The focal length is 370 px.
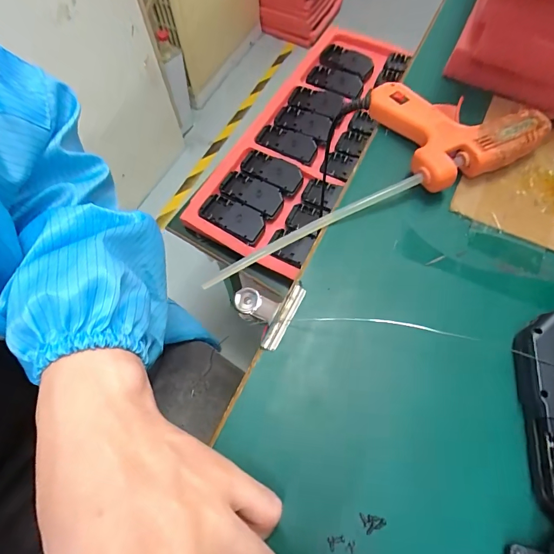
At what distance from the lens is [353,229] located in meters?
0.287

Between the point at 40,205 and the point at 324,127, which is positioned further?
the point at 324,127

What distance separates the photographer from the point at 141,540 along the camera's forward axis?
6.22 inches

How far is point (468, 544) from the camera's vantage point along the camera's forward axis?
0.672ft

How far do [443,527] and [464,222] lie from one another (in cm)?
20.6

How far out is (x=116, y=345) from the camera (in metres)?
0.221

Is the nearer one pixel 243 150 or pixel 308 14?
pixel 243 150

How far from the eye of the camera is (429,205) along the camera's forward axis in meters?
0.292

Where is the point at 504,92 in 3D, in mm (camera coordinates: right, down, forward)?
(206, -167, 336)

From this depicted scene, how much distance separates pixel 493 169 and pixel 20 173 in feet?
1.164

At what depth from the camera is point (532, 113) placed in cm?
29.0

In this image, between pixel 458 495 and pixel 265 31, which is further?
pixel 265 31

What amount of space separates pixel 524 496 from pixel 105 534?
0.717 ft

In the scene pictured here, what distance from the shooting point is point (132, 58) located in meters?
0.992

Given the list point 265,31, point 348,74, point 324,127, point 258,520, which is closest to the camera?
point 258,520

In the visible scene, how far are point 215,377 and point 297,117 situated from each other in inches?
20.81

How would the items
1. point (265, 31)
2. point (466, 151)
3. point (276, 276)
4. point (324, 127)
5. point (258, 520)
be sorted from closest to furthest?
point (258, 520)
point (466, 151)
point (276, 276)
point (324, 127)
point (265, 31)

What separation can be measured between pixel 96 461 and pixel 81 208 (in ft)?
0.571

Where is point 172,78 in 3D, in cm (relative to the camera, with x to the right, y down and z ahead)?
(-33.6, -64.0, 119.1)

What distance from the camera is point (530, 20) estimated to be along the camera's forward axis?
27.3 centimetres

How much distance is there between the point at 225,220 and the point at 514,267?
0.441m

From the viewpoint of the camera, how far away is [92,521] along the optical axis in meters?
0.160

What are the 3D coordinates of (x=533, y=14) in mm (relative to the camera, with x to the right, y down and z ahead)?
(186, -190, 269)
